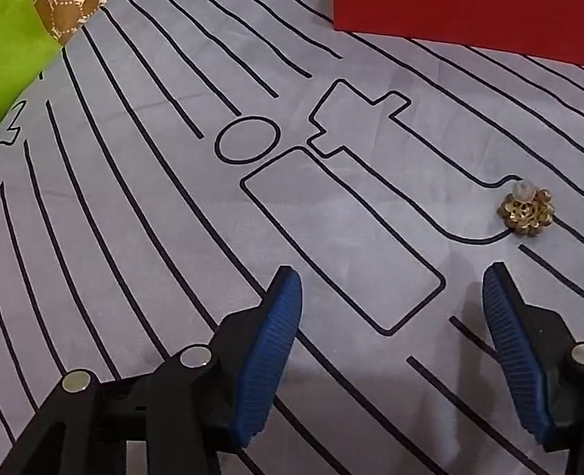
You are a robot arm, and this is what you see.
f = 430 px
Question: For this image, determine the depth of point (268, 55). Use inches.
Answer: about 7.6 in

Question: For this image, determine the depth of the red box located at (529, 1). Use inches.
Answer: about 5.8 in

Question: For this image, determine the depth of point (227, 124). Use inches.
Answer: about 6.8 in

